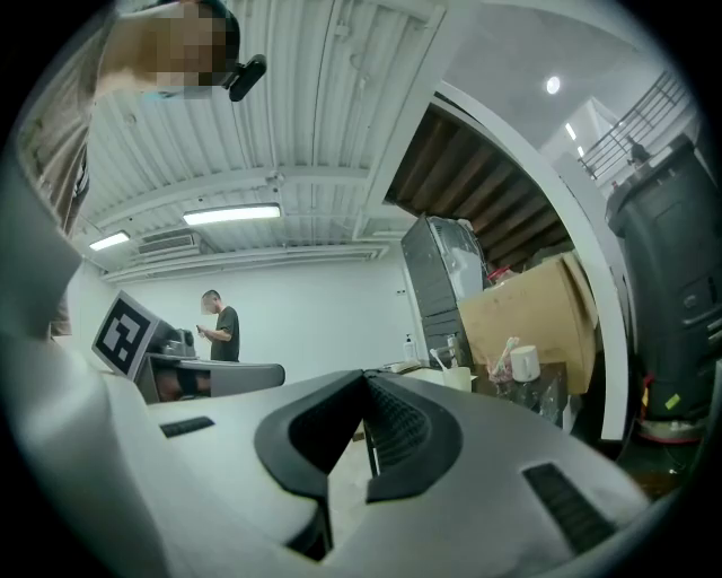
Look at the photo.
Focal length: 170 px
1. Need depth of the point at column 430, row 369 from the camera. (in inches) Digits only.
34.0
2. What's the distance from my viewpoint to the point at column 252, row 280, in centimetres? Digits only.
262.6
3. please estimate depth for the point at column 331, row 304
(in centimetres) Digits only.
284.2
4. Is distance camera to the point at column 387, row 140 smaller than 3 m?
yes
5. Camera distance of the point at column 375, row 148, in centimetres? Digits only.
153.9
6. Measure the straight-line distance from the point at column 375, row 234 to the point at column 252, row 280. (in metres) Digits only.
2.206
